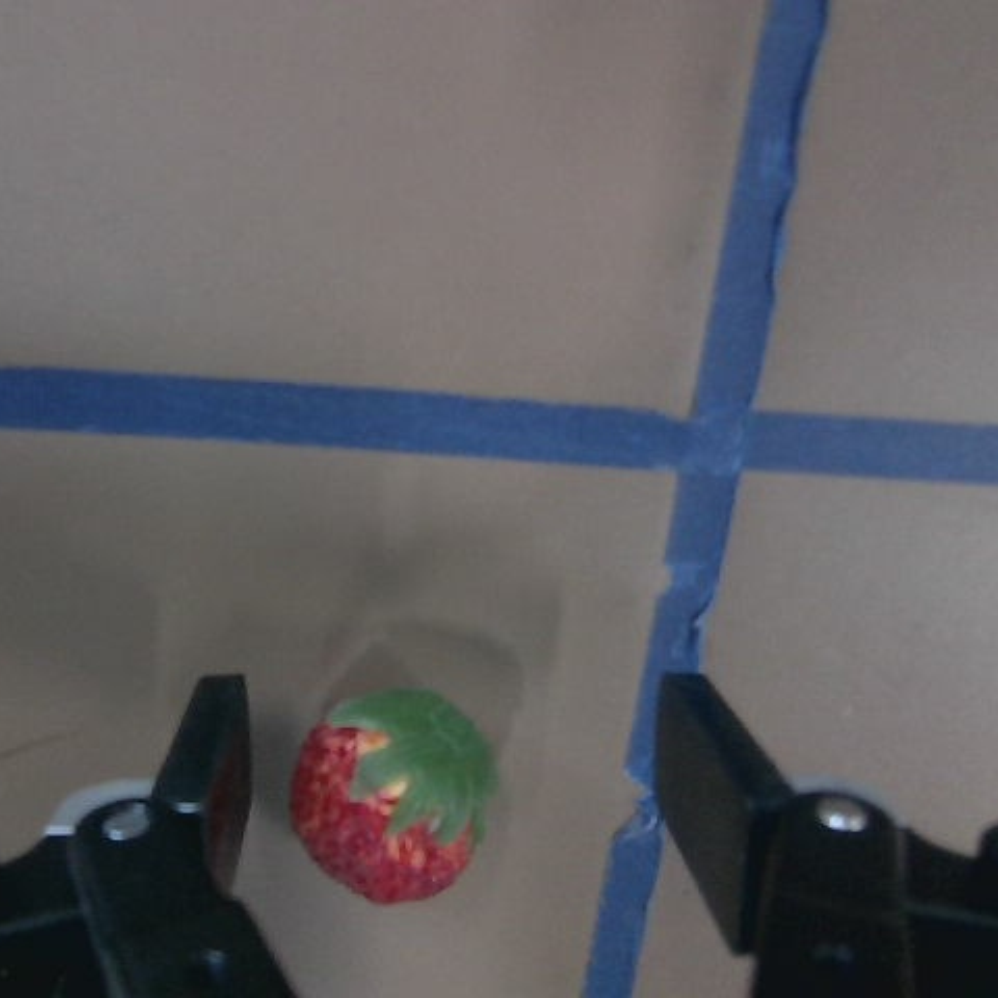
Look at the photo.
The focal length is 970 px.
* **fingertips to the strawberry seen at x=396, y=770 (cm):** 2
